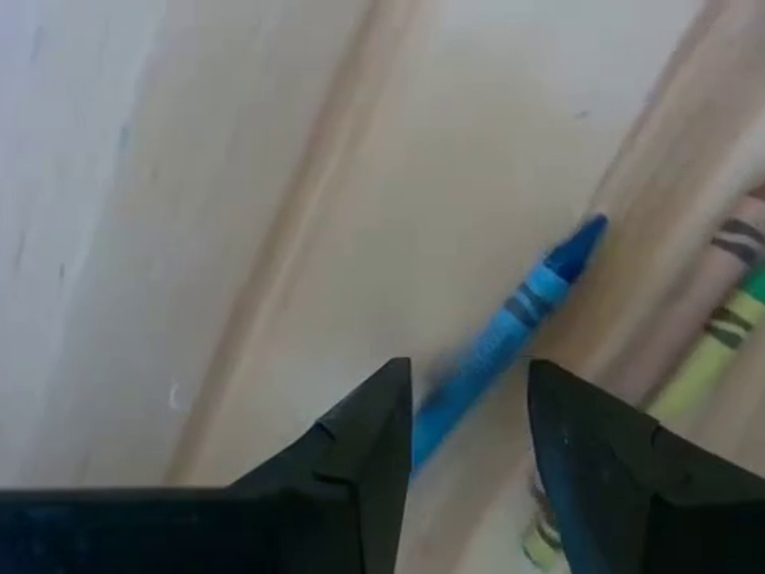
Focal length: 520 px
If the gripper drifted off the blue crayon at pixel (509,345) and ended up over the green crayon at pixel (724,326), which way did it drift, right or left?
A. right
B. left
A.
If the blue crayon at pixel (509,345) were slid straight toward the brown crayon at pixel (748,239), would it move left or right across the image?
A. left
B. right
B.
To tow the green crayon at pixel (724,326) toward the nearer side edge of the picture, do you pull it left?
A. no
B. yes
A.
